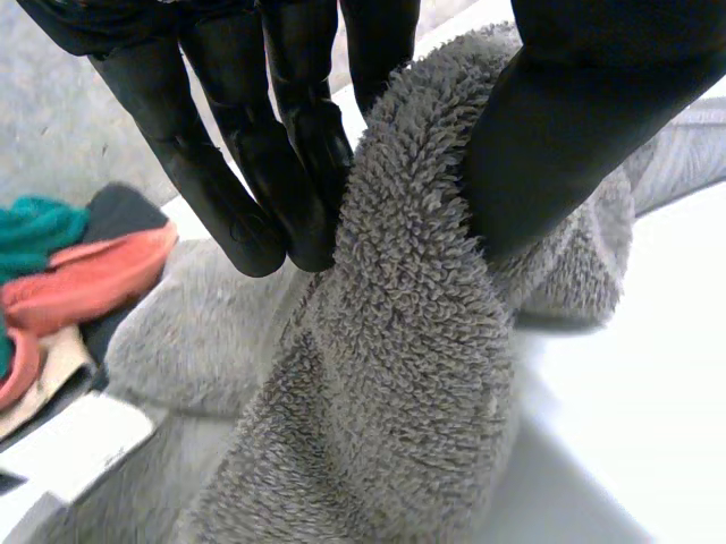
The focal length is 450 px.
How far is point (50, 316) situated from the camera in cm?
32.8

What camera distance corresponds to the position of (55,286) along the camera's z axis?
342mm

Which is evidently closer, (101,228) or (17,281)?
(17,281)

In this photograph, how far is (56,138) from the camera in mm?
557

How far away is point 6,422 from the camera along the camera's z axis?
281mm

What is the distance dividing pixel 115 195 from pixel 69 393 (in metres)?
0.276

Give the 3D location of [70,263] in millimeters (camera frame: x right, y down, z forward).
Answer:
(-260, -11, 392)

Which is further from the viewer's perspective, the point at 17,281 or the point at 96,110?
the point at 96,110

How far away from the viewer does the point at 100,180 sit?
596 millimetres

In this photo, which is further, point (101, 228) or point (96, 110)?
point (96, 110)

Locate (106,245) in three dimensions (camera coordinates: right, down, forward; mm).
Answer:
(-237, -28, 407)

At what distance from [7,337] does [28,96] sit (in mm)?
385

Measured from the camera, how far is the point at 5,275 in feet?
1.076

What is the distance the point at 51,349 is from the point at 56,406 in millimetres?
46

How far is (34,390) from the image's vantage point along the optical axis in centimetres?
28.9

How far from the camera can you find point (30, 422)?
28.5 centimetres

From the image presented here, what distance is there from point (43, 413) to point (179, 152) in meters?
0.266

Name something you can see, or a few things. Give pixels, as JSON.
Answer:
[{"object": "towel", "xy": [407, 375]}]
